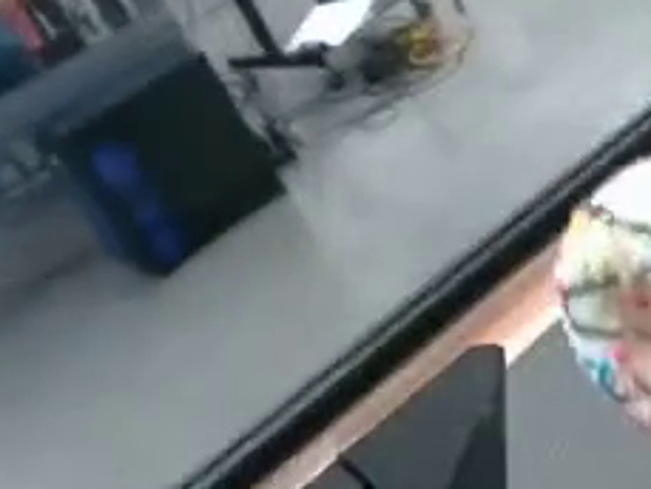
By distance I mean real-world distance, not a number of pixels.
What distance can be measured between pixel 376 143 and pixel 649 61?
2.806ft

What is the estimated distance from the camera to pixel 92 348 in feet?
8.620

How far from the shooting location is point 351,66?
3279 millimetres

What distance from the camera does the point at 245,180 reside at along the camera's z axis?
2.784 m

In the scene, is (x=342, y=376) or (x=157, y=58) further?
(x=157, y=58)

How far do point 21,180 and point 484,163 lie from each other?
56.66 inches

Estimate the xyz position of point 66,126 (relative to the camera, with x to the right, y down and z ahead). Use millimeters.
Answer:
(-633, -303, 2567)

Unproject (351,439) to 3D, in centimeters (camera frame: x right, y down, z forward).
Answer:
(1.4, 9.2, 44.9)

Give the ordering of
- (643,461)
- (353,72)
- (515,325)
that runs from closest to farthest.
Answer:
(643,461)
(515,325)
(353,72)

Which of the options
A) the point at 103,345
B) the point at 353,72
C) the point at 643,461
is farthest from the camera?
the point at 353,72

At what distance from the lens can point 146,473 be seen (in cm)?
206.3

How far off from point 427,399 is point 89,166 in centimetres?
255.6

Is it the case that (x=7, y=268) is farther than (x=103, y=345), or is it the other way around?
(x=7, y=268)

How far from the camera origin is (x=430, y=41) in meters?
3.180

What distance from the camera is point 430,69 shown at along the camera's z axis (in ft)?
10.237

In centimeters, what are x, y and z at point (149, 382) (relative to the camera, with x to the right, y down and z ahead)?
(-39.7, 32.6, 235.5)

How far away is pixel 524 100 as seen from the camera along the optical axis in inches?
103.14

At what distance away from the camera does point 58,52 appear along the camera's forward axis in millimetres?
2869

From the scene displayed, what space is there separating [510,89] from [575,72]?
209 millimetres

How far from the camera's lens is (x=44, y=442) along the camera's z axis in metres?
2.372

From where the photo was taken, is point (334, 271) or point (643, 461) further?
point (334, 271)

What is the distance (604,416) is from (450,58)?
2846 millimetres

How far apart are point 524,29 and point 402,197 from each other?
2.988 ft
